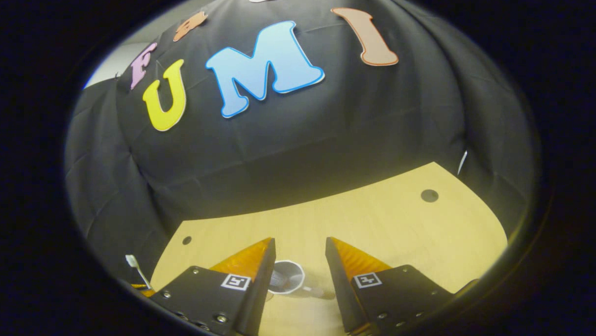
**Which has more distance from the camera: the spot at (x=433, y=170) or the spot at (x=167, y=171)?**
the spot at (x=167, y=171)

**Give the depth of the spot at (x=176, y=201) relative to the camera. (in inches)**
25.3 inches

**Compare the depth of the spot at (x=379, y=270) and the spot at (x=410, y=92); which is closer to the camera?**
the spot at (x=379, y=270)

